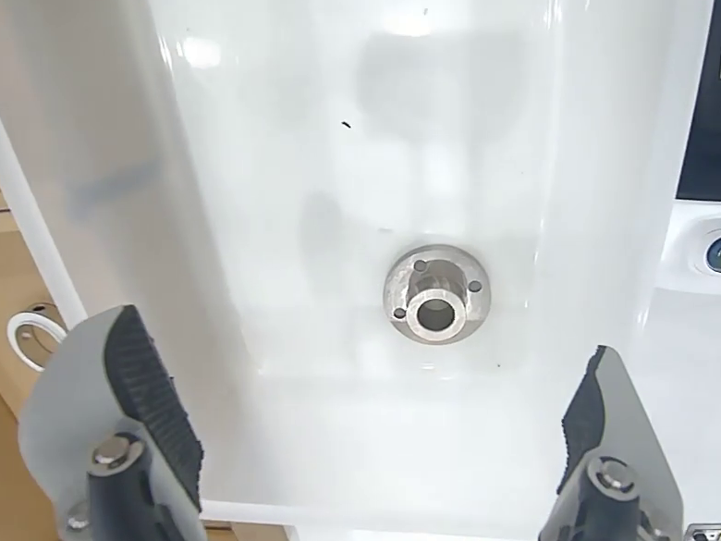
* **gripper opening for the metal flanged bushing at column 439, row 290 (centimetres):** 5
